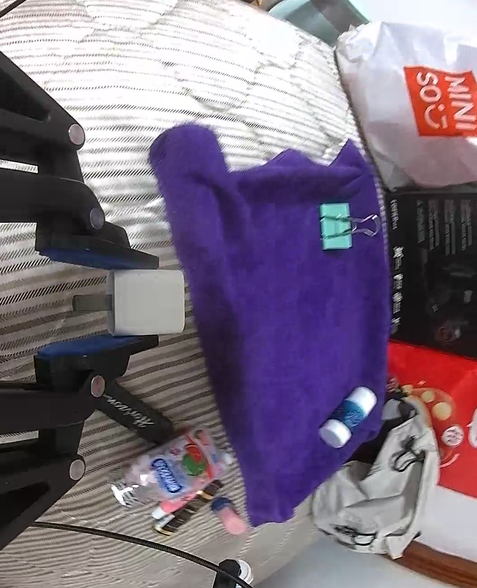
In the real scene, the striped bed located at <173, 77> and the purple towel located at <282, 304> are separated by 20 cm, point to point.
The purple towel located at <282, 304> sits 23 cm from the camera.
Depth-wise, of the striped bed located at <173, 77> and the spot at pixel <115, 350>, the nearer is the spot at pixel <115, 350>.
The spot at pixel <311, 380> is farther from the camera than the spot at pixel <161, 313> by 16 cm.
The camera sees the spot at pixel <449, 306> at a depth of 29 cm.
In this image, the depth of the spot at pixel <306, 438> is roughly 28 cm.
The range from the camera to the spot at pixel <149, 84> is 15 cm.
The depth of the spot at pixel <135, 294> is 10 cm.
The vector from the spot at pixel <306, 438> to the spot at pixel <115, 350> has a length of 27 cm.
